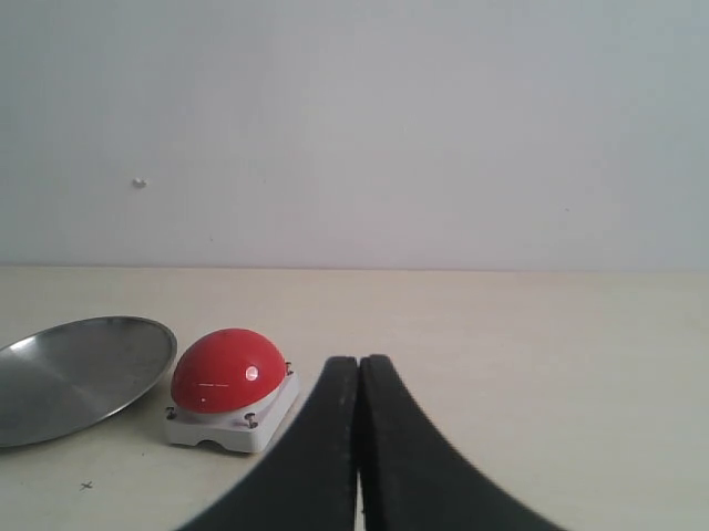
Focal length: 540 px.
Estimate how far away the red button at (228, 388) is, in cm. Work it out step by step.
Physical span ≈ 10.2 cm
Edges: (171, 381), (296, 398)
Span in the image = √((296 − 171)² + (398 − 381)²) = 126 px
Distance from the camera = focal length × physical span / span in the image = 540 × 10.2 / 126 = 43.7 cm
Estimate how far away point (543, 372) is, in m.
0.492
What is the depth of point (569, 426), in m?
0.425
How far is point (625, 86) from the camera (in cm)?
58.9
